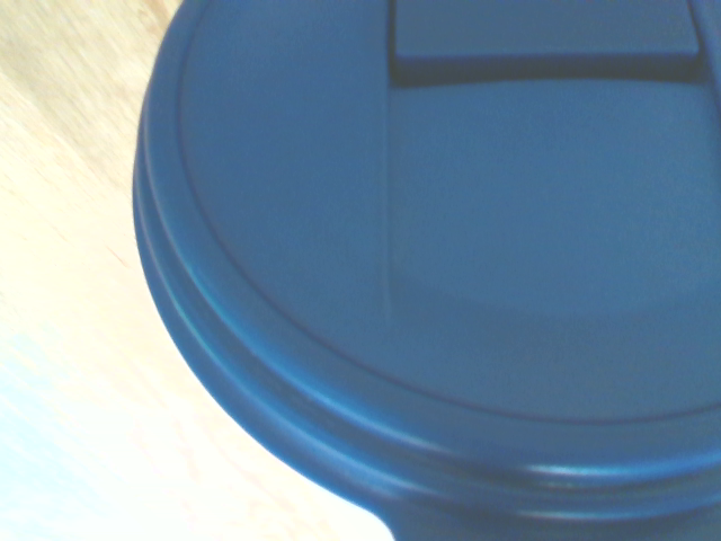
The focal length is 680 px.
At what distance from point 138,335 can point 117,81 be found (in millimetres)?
141

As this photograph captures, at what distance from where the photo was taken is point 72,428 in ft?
1.30

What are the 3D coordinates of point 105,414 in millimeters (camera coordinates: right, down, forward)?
(-148, 87, 398)

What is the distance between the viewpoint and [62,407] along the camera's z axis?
1.270ft

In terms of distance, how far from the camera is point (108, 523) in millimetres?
451

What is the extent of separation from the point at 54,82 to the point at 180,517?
12.06 inches

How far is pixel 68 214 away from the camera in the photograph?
1.060ft

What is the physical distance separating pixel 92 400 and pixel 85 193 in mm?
133

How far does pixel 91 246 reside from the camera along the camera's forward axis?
0.34 metres

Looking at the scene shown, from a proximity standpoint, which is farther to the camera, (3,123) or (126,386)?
(126,386)

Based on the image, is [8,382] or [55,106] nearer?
[55,106]

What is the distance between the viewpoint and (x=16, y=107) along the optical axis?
290mm

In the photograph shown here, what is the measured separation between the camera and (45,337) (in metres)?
0.36

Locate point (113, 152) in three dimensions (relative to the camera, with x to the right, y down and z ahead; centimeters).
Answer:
(-11.3, -5.1, 31.2)

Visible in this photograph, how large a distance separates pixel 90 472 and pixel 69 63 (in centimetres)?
25.3

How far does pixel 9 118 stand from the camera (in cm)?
29.1

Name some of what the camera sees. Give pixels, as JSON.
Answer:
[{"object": "blue lid", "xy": [451, 259]}]
